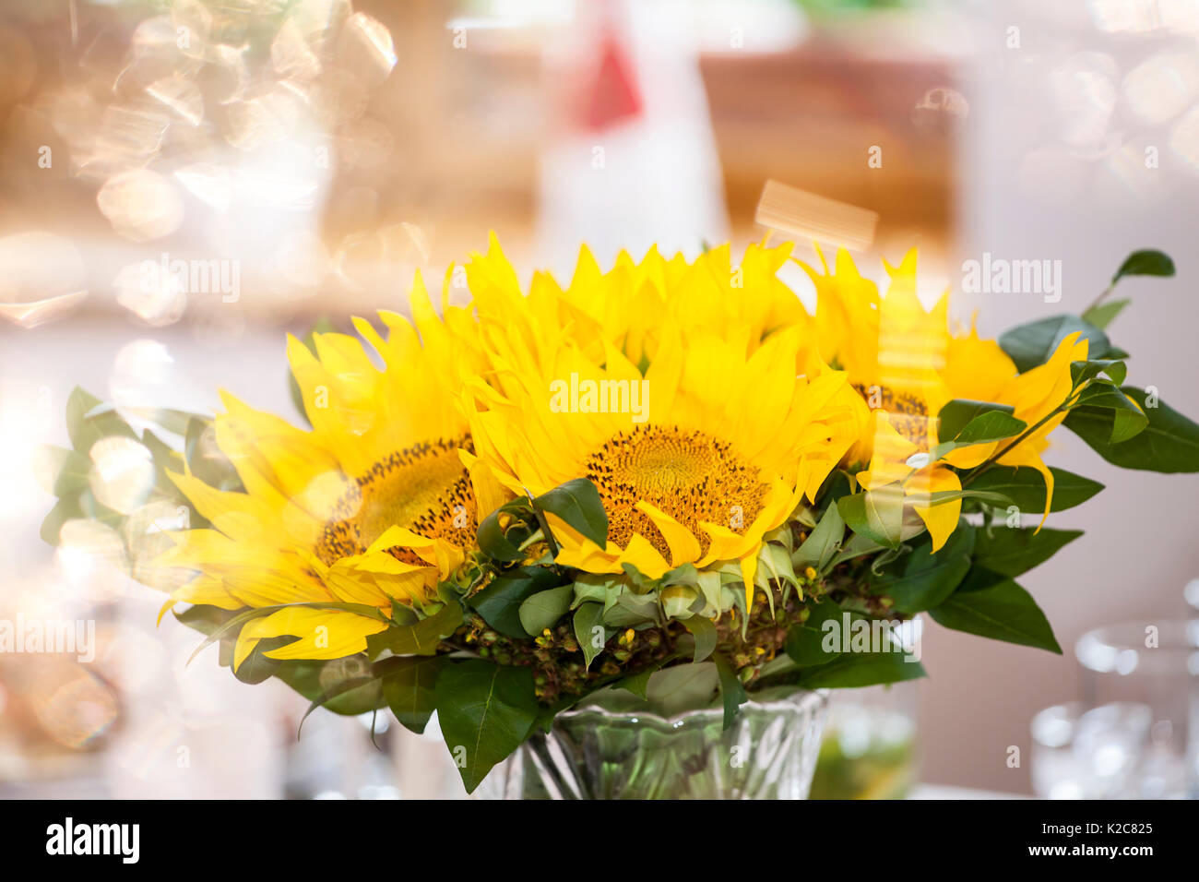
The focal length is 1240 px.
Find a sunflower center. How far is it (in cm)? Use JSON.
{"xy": [674, 483], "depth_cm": 43.2}
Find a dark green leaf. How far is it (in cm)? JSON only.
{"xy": [1035, 487], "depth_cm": 45.8}
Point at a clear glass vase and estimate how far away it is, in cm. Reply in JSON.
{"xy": [668, 754], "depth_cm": 47.3}
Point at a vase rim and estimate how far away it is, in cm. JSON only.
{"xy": [702, 713], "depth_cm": 46.7}
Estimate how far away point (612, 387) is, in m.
0.436
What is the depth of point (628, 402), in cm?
43.9
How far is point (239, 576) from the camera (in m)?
0.443
